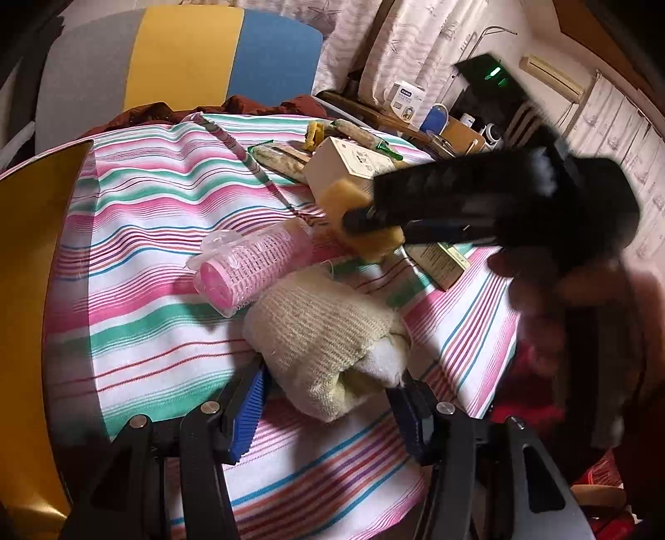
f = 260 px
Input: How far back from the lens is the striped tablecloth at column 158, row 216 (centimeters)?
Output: 16.2cm
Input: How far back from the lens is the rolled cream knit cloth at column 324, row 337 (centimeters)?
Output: 9.4cm
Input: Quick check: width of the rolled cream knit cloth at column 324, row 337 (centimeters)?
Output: 5.7cm
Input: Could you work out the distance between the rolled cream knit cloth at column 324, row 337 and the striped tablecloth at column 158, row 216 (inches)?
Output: 6.5in
